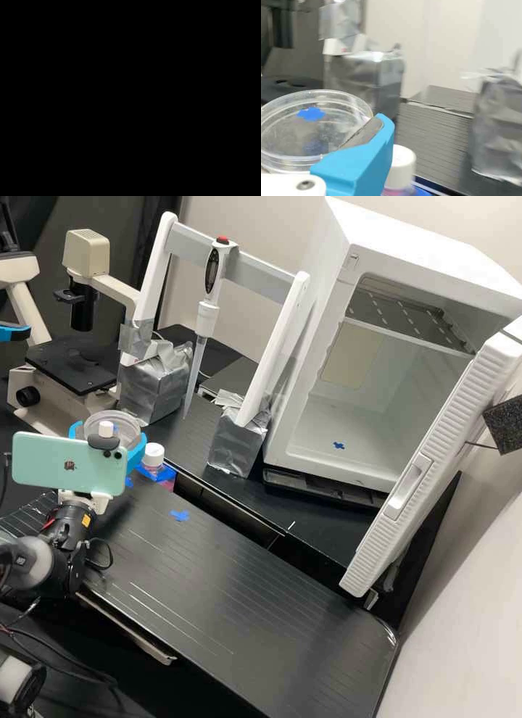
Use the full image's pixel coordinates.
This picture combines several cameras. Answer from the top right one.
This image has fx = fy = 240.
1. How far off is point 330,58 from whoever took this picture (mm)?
372 millimetres
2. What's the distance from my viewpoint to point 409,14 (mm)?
1138 millimetres
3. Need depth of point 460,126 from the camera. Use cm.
45.4 centimetres
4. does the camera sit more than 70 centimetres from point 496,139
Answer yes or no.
No
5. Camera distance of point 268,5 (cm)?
41.4 centimetres
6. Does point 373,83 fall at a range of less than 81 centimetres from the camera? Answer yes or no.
Yes
